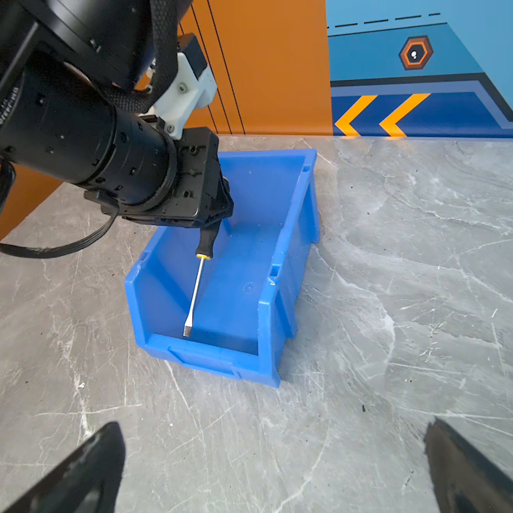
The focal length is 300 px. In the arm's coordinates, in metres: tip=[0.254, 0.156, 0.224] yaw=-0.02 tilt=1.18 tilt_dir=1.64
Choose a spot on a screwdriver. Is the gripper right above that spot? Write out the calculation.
Screwdriver: pixel (207, 255)
Going straight down, the gripper lands at: (329, 499)
Error right in the image ≈ -0.091 m
Error up in the image ≈ 0.182 m
Image right, in the arm's axes = (cos(yaw), sin(yaw)) = (cos(-0.02), sin(-0.02)) = (1.000, -0.020)
Image up, in the arm's axes = (-sin(yaw), cos(yaw)) = (0.020, 1.000)
Move = error right × image right + error up × image up = -0.091 × (1.000, -0.020) + 0.182 × (0.020, 1.000) = (-0.087, 0.184) m
Target = tip + move = (0.254, 0.156) + (-0.087, 0.184) = (0.167, 0.340) m
Length of the move = √((-0.087)² + 0.184²) = 0.204 m
Lined up (within 0.02 m)? 0.204 ≥ 0.02, so no
